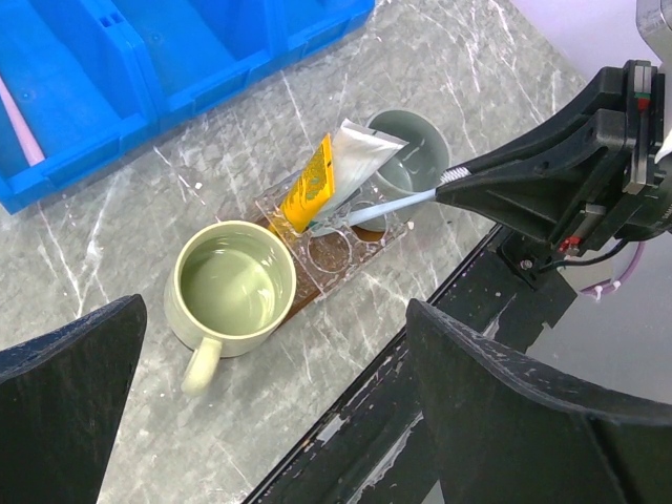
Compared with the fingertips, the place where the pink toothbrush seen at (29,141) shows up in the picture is higher.
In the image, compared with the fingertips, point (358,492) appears lower.
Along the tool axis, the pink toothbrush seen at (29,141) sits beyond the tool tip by 10.6 in.
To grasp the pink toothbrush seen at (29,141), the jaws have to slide left.
